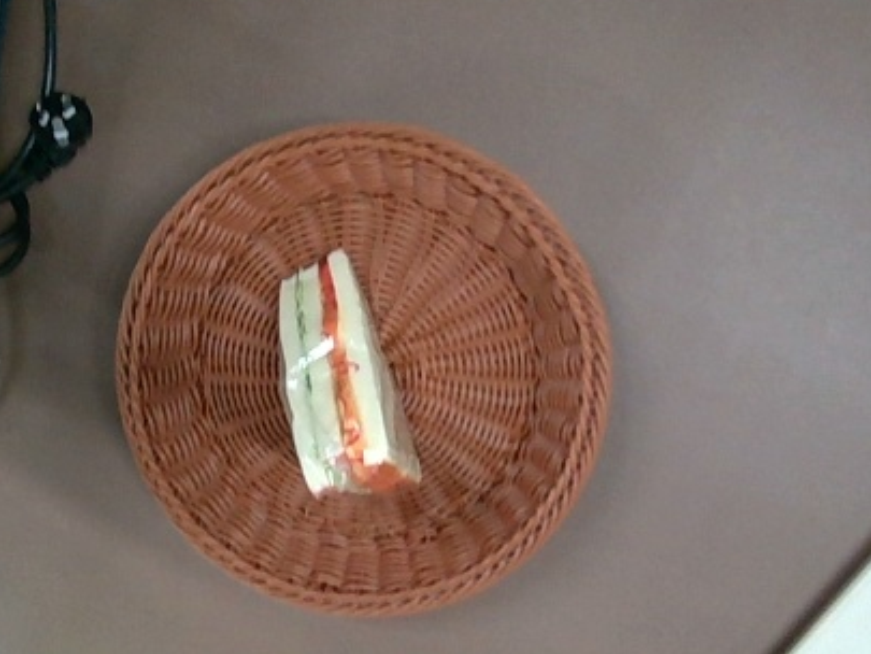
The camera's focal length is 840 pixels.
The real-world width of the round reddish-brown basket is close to 29.6 cm.
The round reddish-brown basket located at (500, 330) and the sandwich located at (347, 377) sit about 11.8 cm from each other.
